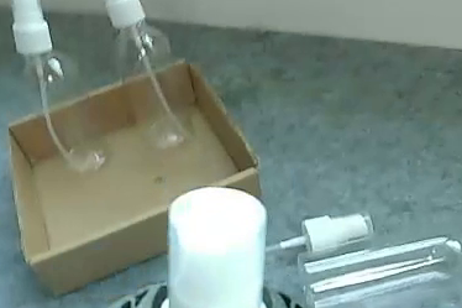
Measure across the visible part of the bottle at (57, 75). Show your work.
Actual size ≈ 3.0 cm
Edges: (35, 85), (76, 68)
Size in the image = √((76 - 35)² + (85 - 68)²) = 44 px
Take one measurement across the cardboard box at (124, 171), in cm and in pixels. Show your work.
Actual size ≈ 15.7 cm
Edges: (18, 217), (234, 125)
Size in the image = √((234 - 18)² + (217 - 125)²) = 235 px
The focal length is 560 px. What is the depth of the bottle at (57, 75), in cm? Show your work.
Depth = focal length · actual size / size in the image = 560 · 3.0 / 44 = 38.2 cm
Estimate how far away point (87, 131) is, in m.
0.43
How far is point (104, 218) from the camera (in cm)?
40.1
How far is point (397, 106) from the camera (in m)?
0.43
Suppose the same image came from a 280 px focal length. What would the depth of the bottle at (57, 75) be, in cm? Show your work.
Depth = focal length · actual size / size in the image = 280 · 3.0 / 44 = 19.1 cm
